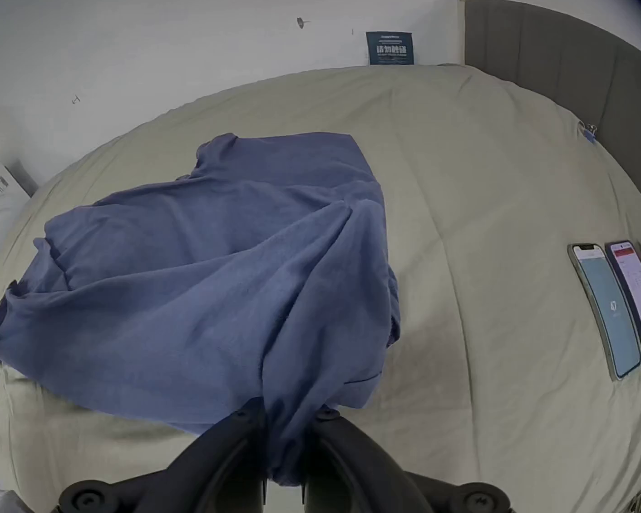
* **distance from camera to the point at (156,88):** 29.3 inches
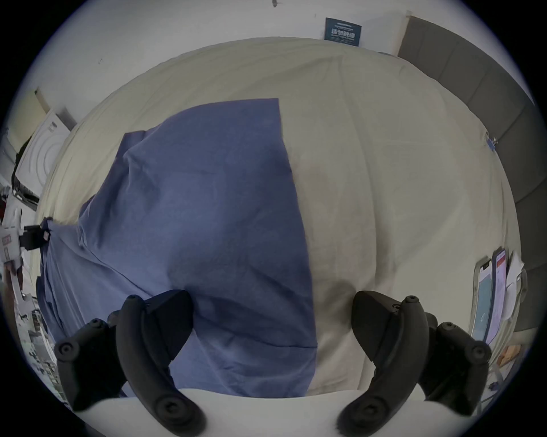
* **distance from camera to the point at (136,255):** 3.9 inches
